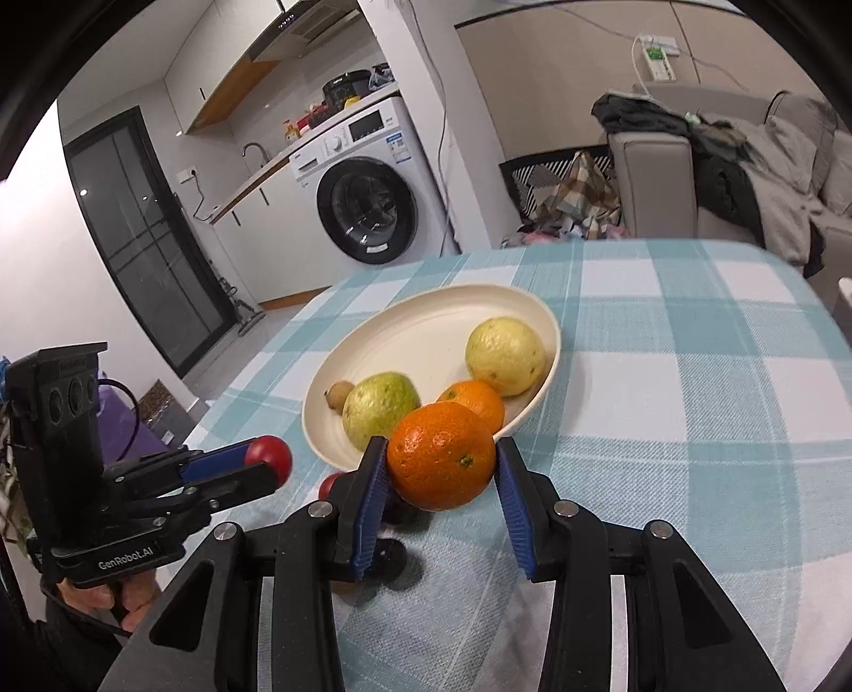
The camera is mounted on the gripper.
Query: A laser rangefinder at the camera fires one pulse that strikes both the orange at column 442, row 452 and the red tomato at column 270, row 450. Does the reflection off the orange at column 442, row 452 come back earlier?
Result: yes
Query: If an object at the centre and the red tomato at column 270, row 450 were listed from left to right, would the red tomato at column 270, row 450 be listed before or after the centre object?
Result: before
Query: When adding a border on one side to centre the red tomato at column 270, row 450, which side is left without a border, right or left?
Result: right
